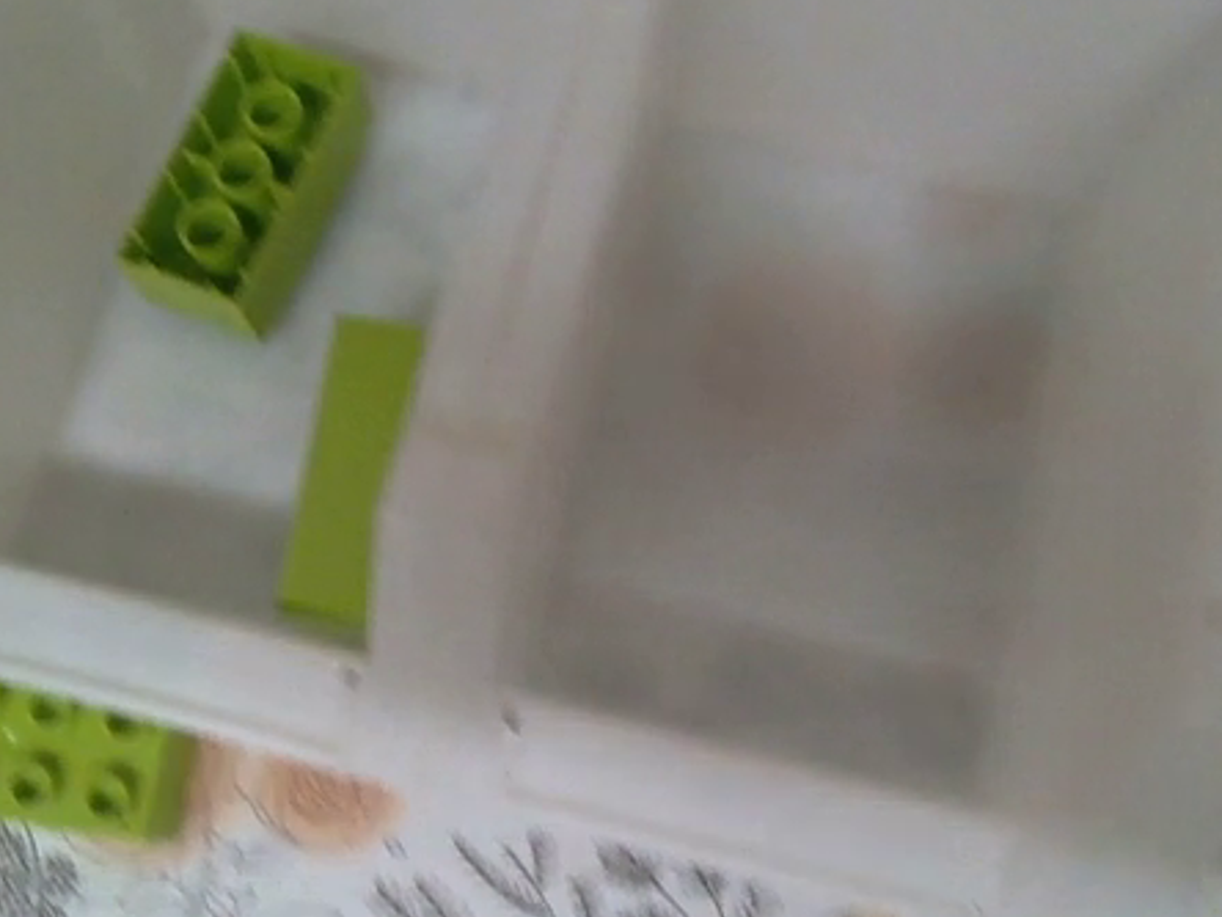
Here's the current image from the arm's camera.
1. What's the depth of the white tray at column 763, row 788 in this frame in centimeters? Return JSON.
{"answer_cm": 18.9}
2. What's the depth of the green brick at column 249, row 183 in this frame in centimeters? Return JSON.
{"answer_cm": 24.6}
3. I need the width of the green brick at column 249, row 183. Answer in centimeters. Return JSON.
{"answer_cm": 3.7}
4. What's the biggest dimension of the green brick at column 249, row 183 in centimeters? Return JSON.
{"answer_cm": 6.6}
